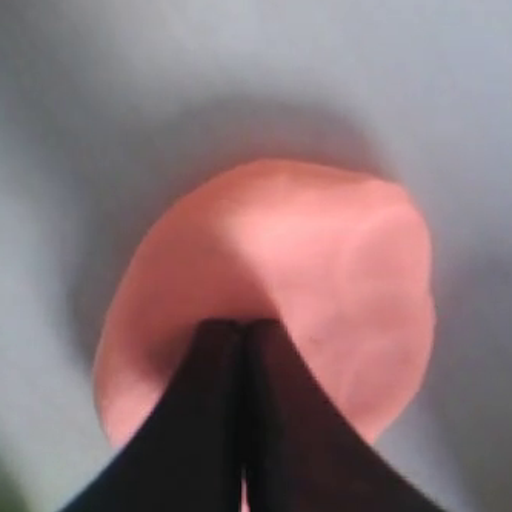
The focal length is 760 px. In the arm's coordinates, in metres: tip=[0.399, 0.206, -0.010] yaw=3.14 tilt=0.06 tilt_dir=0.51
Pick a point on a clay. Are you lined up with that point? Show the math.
Clay: pixel (315, 248)
Going straight down, the gripper lands at: (247, 339)
Gap right in the image ≈ 0.010 m
Gap up in the image ≈ 0.022 m
Image right, in the arm's axes = (cos(yaw), sin(yaw)) = (cos(3.14), sin(3.14)) = (-1.000, 0.002)
Image up, in the arm's axes = (-sin(yaw), cos(yaw)) = (-0.002, -1.000)
Move = gap right × image right + gap up × image up = 0.010 × (-1.000, 0.002) + 0.022 × (-0.002, -1.000) = (-0.010, -0.022) m
New position = tip + move = (0.399, 0.206) + (-0.010, -0.022) = (0.389, 0.184) m
Length of the move = √((-0.010)² + (-0.022)²) = 0.024 m
Lined up (within 0.02 m)? 0.024 ≥ 0.02, so no
